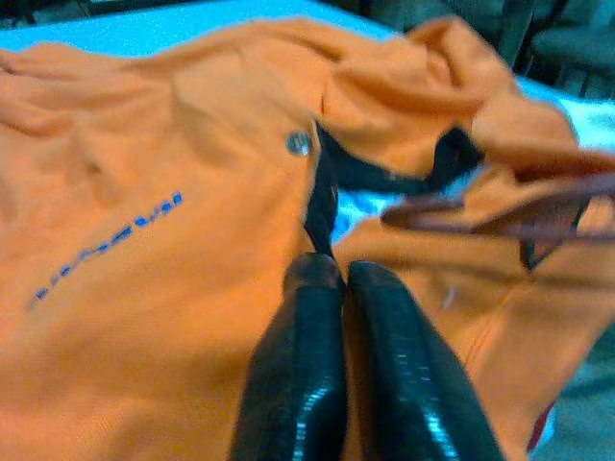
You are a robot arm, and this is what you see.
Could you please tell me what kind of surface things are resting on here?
A bright blue surface
From where this photo was taken, how far away is point (85,376) (cm)?
Close to 11.5 cm.
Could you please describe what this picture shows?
An orange garment with dark trim lies spread out and rumpled, with two dark gripper fingers reaching in from the bottom and a brownish bar coming in from the right.
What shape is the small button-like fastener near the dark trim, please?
Round
Estimate the camera's range to the black collar seen at (384,173). Answer in cm.
About 19.7 cm from the camera.
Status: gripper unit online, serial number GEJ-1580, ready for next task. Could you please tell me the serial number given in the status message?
The serial number is GEJ-1580.
